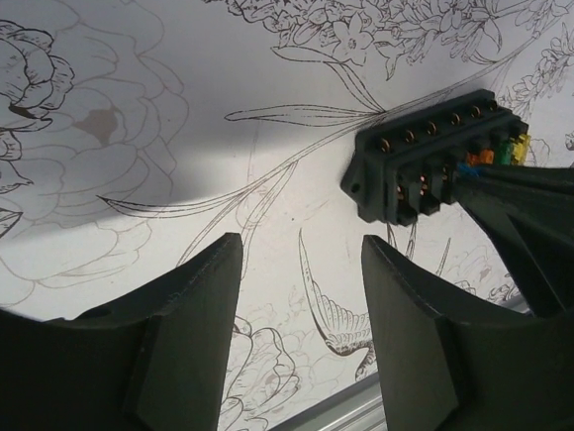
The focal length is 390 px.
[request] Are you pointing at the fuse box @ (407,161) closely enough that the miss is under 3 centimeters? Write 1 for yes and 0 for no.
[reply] 0
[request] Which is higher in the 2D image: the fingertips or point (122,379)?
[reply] The fingertips are higher in the 2D image.
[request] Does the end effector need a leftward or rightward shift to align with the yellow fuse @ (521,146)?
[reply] I'd say right.
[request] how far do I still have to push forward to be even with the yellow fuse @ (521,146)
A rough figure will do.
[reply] About 8 centimeters along the axis.
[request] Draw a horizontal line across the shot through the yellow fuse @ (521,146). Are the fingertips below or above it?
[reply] In the shot, the fingertips are below the yellow fuse @ (521,146).
